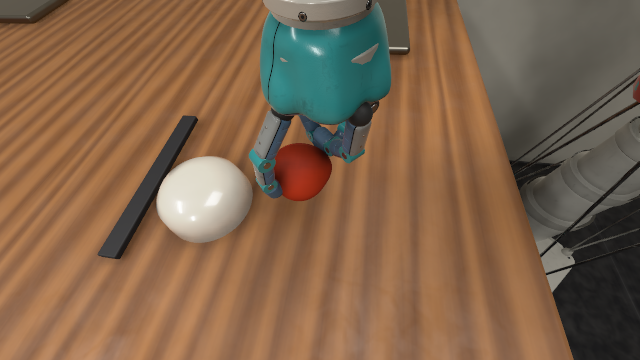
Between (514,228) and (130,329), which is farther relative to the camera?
(514,228)

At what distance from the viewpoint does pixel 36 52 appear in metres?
0.665

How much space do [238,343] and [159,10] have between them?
973 mm

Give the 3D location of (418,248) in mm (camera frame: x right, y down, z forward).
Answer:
(135, 94, 324)

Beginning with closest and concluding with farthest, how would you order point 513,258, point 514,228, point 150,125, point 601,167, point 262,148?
point 262,148 < point 513,258 < point 514,228 < point 150,125 < point 601,167

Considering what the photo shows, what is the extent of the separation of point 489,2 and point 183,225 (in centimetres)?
106.5

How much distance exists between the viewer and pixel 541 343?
26.3 centimetres

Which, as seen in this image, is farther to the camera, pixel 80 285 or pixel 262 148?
pixel 80 285

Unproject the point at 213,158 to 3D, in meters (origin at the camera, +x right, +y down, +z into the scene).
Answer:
(-0.162, -0.033, 0.361)

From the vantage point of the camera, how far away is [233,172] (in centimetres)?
35.3

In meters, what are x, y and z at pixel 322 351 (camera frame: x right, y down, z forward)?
(0.003, 0.196, 0.271)

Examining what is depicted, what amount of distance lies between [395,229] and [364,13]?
11.31 inches

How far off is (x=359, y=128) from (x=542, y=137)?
5.019ft

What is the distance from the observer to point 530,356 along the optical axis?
0.845 feet

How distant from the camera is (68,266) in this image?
1.115ft

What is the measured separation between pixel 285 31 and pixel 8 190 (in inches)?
24.40

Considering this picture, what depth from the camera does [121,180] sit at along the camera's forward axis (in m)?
0.414

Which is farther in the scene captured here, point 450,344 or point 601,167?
point 601,167

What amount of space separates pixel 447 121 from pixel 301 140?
0.899ft

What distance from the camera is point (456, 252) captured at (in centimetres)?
31.8

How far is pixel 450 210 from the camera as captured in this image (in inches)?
13.78

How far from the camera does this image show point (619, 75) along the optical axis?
0.895m

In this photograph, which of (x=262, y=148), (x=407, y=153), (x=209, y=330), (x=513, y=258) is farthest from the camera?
(x=407, y=153)
